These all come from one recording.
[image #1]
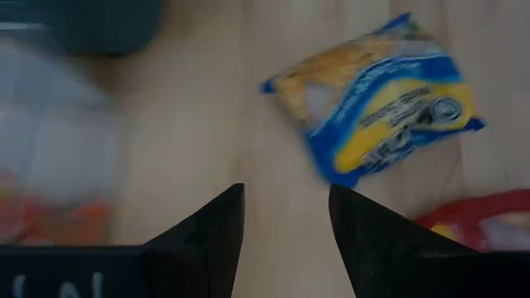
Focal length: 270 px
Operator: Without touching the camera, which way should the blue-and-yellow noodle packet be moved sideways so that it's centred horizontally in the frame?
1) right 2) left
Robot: 2
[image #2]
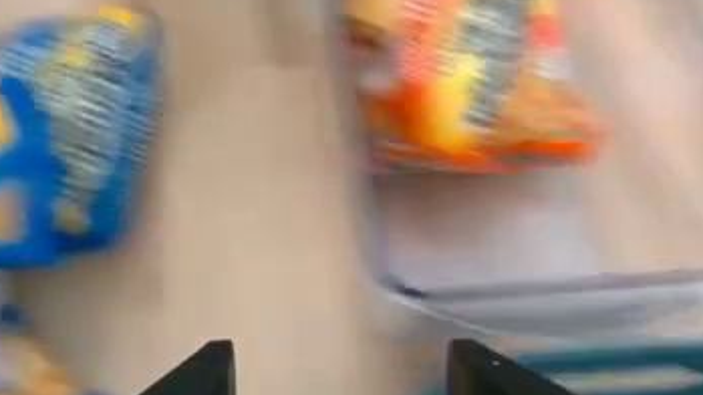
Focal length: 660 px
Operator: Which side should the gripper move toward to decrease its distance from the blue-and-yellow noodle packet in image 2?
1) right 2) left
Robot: 2
